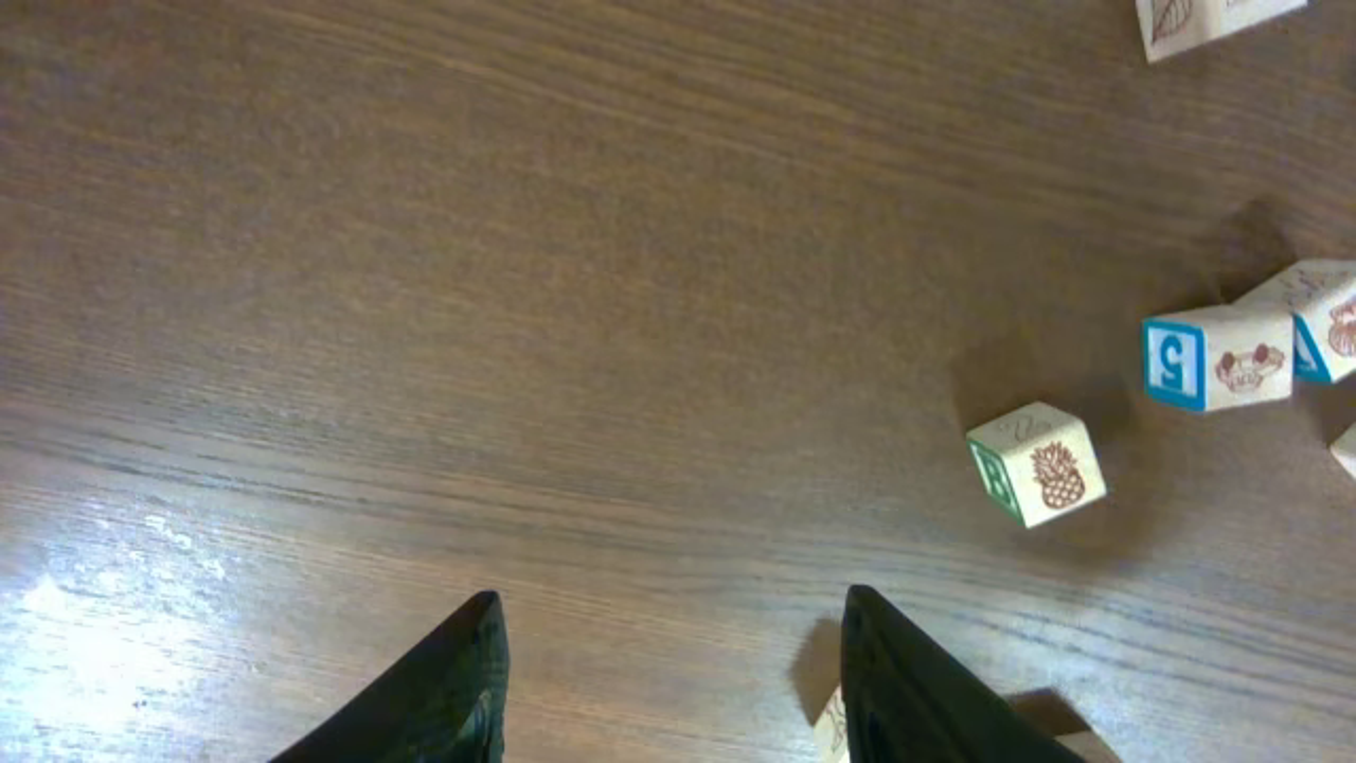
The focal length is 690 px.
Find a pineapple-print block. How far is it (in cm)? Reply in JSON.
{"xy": [1032, 452], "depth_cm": 23.6}
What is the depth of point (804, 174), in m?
0.245
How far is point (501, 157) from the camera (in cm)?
24.0
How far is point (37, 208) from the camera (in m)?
0.237
